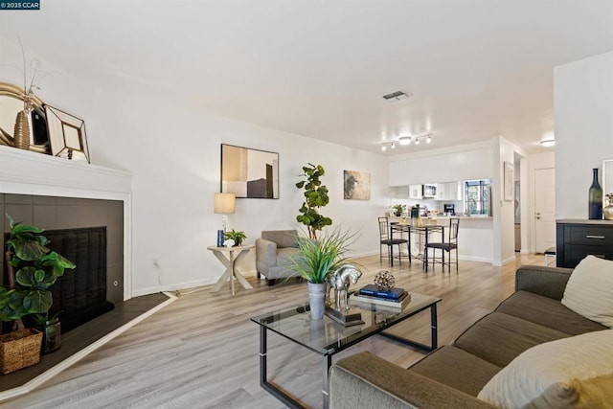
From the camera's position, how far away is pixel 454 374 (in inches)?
44.3

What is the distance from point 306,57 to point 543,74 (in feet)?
8.24

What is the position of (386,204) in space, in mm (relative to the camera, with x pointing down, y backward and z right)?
(0, -7449, 2047)

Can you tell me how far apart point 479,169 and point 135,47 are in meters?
6.07

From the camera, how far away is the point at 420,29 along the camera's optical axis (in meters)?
2.29

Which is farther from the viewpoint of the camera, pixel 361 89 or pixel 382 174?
pixel 382 174

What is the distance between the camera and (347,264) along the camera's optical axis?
1.84 metres

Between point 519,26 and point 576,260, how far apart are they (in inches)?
77.5

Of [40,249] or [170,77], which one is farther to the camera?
[170,77]

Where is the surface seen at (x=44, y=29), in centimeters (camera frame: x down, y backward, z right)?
(-138, -229, -206)

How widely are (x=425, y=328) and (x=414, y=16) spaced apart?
8.36 ft

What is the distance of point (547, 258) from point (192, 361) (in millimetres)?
4677

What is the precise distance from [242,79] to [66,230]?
2275mm

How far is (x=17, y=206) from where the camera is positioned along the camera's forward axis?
7.45 feet

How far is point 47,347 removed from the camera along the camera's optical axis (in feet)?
6.98

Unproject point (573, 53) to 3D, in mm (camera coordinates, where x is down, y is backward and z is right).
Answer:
(-1381, -2656, 2435)

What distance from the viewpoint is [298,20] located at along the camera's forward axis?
2186mm

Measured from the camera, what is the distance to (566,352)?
629 millimetres

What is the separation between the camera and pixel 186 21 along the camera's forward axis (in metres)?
2.20

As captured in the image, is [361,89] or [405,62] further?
[361,89]

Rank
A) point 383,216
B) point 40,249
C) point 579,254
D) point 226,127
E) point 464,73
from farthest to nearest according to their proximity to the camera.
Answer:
point 383,216
point 226,127
point 464,73
point 579,254
point 40,249

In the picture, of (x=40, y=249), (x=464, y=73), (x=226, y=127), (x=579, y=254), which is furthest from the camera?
(x=226, y=127)

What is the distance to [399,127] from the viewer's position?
4.98 meters
